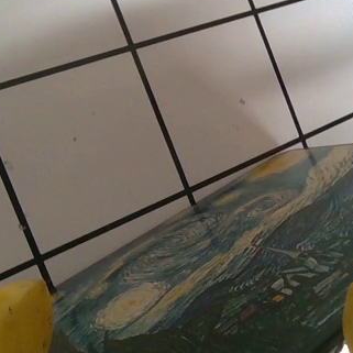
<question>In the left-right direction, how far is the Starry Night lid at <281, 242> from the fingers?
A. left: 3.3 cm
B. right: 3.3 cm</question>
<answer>B</answer>
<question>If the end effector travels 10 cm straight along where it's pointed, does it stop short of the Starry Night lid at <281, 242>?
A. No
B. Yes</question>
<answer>A</answer>
